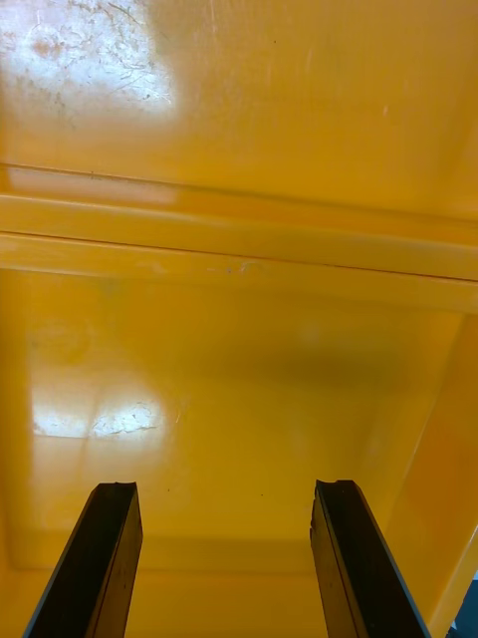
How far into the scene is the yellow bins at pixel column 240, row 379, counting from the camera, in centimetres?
25.7 cm

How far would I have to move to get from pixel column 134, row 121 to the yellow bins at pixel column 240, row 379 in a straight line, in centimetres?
16.3 cm

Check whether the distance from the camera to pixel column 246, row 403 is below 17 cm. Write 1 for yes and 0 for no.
0

